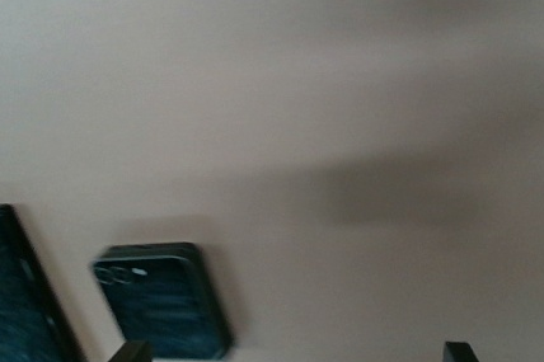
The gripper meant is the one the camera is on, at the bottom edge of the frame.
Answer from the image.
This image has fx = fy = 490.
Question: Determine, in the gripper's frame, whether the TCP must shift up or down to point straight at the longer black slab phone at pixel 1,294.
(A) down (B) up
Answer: A

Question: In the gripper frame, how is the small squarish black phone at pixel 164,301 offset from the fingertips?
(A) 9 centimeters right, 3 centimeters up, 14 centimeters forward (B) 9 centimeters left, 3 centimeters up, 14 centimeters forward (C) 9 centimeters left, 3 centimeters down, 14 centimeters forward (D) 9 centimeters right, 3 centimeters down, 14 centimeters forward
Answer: C

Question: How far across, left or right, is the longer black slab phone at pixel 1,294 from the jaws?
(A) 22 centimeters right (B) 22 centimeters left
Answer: B

